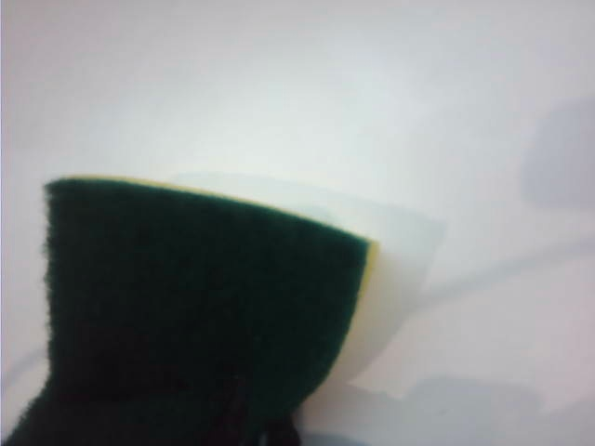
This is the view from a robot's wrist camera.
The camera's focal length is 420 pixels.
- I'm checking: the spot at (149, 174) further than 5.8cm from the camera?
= Yes.
